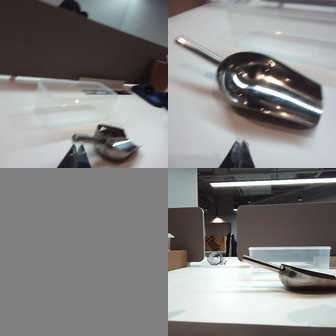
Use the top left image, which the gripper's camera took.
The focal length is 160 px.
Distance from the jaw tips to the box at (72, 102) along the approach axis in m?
0.246 metres

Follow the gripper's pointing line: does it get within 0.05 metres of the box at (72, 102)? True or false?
false

